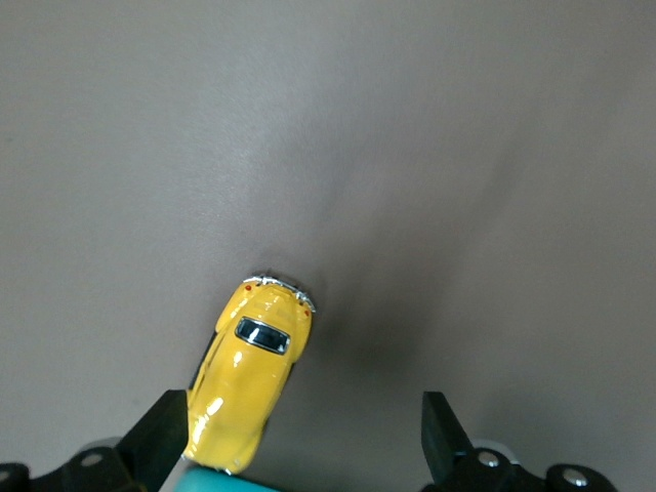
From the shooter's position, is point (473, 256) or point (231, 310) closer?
point (231, 310)

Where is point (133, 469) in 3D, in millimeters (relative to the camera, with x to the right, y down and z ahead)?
(-56, 62, 111)

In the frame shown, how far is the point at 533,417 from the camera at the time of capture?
0.24 m

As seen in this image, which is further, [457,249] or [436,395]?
[457,249]

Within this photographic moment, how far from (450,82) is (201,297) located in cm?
17.4

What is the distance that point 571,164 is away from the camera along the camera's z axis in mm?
219

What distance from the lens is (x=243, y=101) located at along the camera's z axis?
20.0cm

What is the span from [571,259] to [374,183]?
12.3 centimetres

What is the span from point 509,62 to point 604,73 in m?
0.05

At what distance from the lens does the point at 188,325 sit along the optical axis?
0.700 feet

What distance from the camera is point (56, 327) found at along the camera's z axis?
20.8 cm

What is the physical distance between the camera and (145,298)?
0.687ft

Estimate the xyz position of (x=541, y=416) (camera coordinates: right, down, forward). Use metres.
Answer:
(0.128, 0.101, 0.239)

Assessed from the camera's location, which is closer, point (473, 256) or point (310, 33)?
point (310, 33)

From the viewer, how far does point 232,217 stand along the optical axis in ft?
0.68

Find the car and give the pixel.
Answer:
[249, 371]

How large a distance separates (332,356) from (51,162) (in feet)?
0.58

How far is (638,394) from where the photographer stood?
242mm
